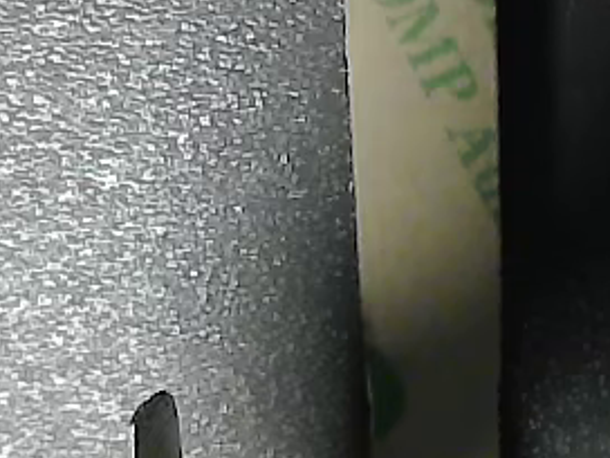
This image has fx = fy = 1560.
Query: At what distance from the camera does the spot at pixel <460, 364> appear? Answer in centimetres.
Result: About 12.6 cm.
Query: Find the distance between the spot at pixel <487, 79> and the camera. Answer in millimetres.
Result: About 116 mm.
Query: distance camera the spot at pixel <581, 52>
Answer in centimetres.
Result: About 11.7 cm.
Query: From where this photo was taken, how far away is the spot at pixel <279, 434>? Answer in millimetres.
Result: About 134 mm.
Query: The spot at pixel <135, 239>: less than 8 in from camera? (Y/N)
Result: Y.
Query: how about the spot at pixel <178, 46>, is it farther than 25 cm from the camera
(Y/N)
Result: N.
